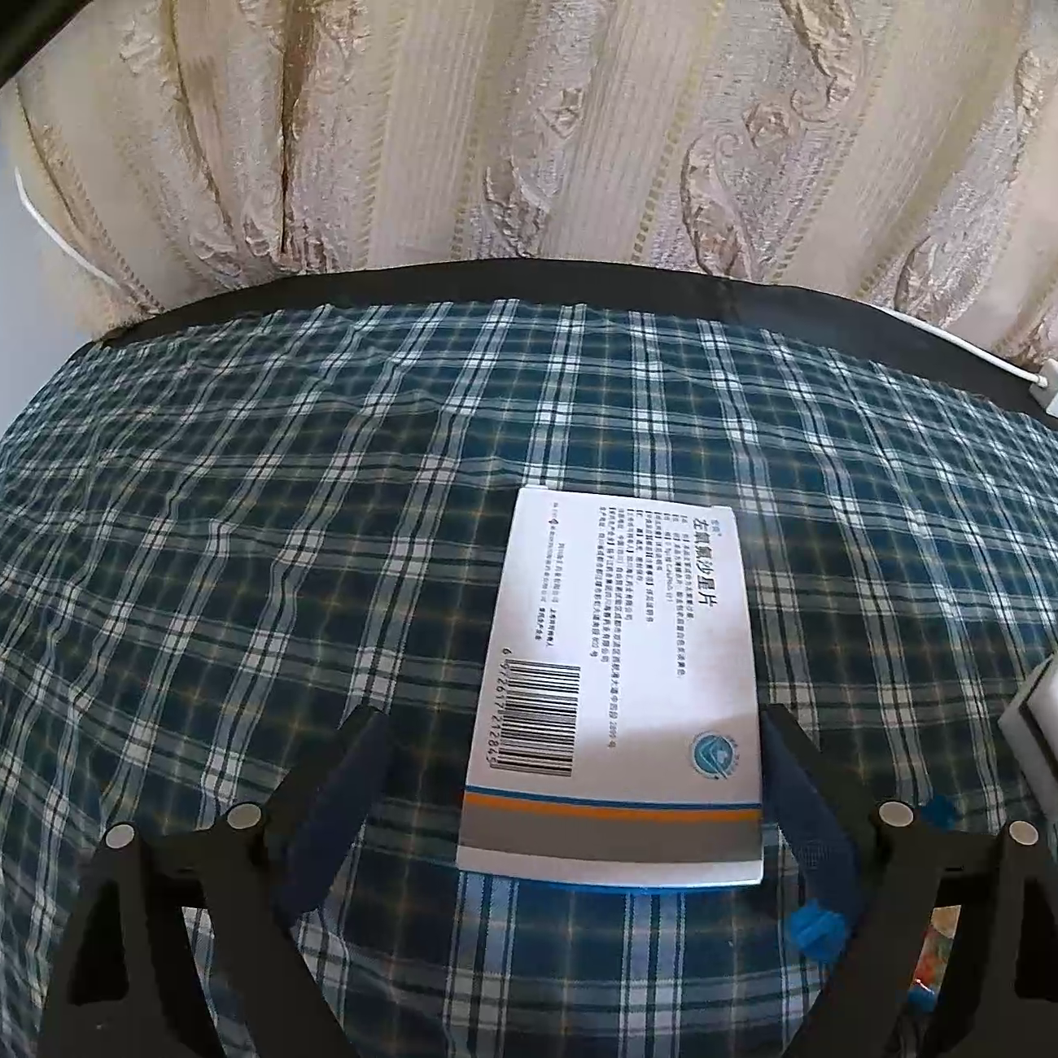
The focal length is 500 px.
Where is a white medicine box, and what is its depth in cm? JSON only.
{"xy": [611, 692], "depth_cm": 10.5}
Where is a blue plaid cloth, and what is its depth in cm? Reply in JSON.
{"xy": [245, 570], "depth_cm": 14.3}
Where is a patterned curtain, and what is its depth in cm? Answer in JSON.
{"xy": [570, 147], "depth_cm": 21.4}
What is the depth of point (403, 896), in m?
0.094
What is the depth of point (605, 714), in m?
0.102
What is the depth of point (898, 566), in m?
0.159
